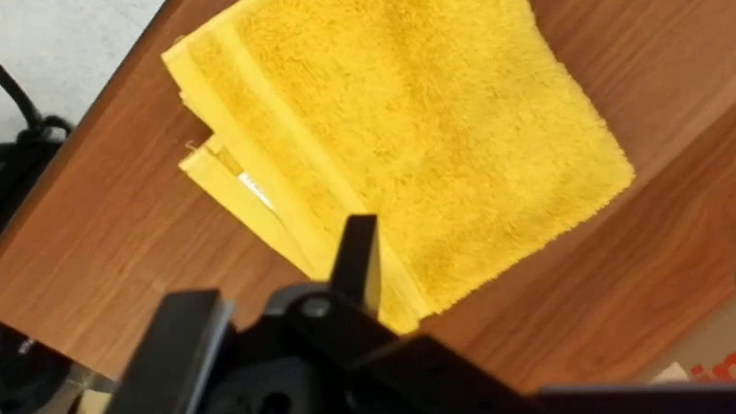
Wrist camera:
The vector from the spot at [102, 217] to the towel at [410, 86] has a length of 18.4 centimeters.
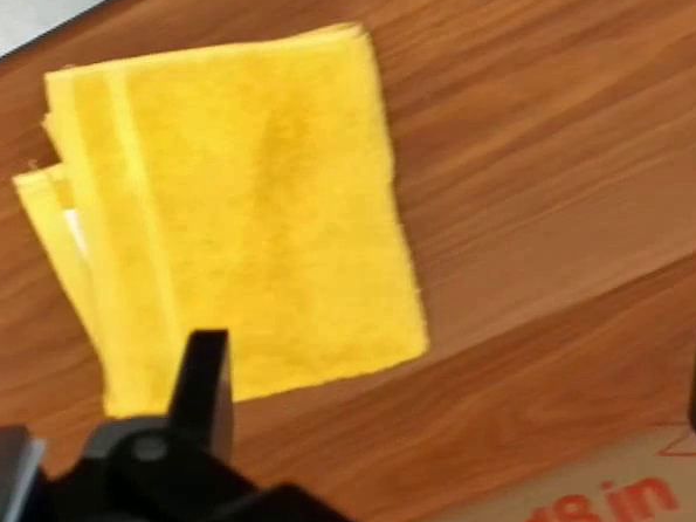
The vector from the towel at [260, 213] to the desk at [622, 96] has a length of 18.8 centimeters.
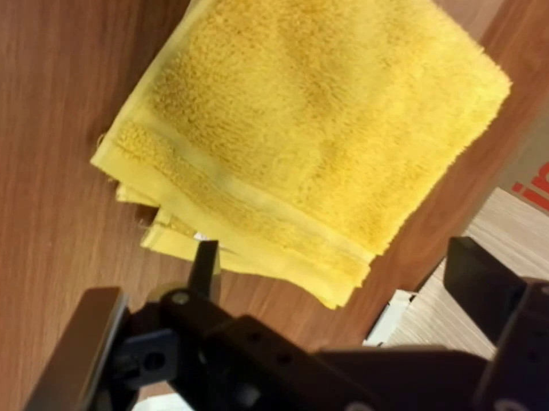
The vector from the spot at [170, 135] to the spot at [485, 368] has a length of 16.3 centimeters.
